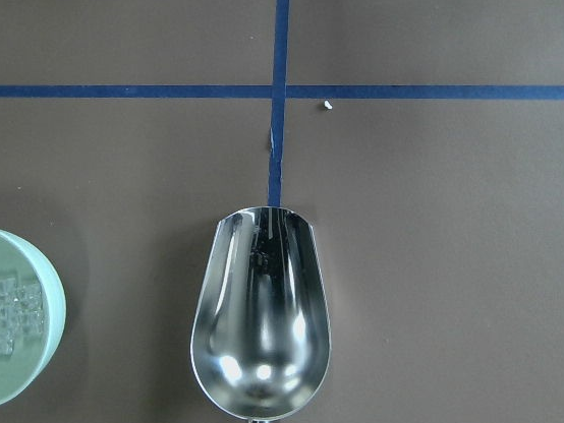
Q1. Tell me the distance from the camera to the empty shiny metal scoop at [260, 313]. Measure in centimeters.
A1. 33.5 cm from the camera.

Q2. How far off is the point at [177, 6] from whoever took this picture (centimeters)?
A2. Approximately 37.0 cm.

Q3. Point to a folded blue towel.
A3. The camera can't see the folded blue towel from here.

